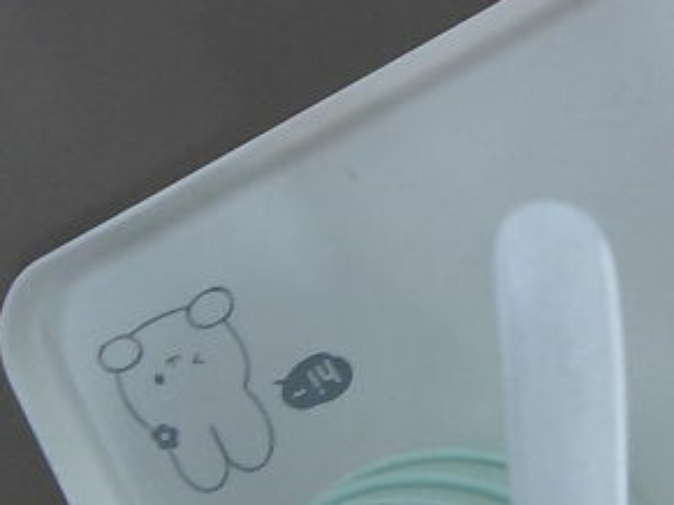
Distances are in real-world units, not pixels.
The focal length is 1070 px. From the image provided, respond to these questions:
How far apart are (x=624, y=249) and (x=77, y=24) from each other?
20.3cm

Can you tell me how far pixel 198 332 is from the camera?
1.260 feet

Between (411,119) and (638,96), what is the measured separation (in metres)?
0.072

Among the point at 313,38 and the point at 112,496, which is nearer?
the point at 313,38

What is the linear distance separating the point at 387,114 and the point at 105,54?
4.18 inches

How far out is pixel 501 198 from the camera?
1.080ft

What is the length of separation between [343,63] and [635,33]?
9.5 cm

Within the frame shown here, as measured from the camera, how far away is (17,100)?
397 millimetres

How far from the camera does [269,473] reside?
383 mm

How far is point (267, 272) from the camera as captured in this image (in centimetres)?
36.8

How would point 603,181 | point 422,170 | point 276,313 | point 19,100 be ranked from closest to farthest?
point 603,181
point 422,170
point 276,313
point 19,100

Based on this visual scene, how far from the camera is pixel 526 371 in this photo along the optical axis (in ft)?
0.452

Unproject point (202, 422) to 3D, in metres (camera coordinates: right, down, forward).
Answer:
(-0.046, 0.058, 0.390)

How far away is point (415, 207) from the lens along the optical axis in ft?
1.121

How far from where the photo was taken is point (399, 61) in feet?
1.087

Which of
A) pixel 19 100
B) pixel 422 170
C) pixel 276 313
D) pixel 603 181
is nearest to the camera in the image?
pixel 603 181

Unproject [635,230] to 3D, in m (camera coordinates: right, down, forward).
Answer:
(0.089, -0.006, 0.314)

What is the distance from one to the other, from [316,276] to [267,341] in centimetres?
3.0

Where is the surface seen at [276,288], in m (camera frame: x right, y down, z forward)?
(-0.020, 0.012, 0.368)

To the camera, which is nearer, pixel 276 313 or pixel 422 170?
pixel 422 170

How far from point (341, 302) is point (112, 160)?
0.097 metres

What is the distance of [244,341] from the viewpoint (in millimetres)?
377

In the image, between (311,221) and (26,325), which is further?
(26,325)
